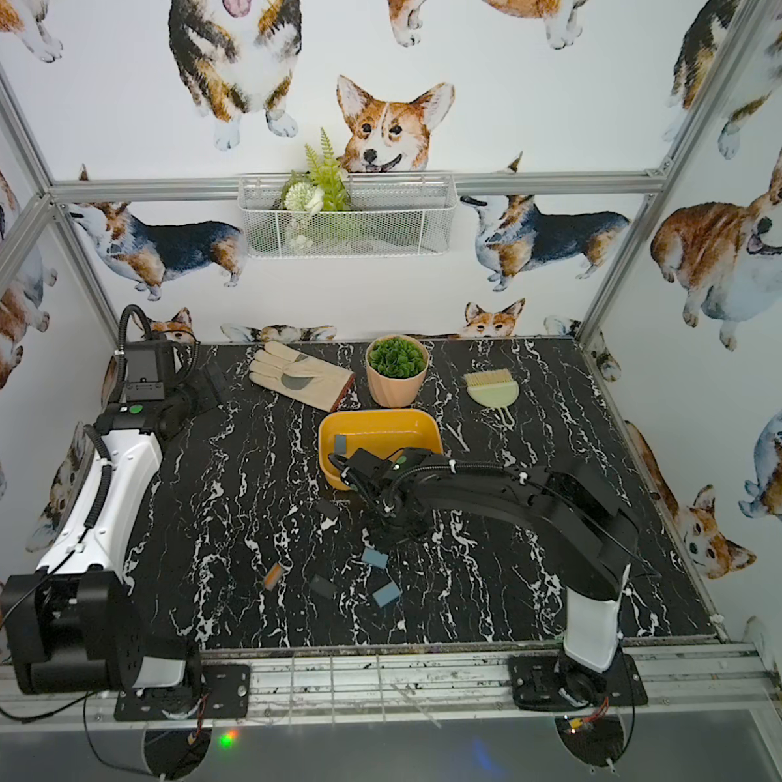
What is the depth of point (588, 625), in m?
0.589
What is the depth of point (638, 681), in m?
0.755
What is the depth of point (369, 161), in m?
0.931
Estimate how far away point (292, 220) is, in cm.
88.6
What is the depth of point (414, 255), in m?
0.930
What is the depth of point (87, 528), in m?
0.460
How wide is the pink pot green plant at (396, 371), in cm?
12.8
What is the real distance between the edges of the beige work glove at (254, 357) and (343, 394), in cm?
24.2
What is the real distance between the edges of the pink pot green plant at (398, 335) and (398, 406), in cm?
15.6
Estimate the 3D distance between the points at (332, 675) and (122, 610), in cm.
46.0
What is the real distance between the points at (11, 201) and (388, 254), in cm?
67.7
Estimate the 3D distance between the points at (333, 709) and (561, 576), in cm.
43.9
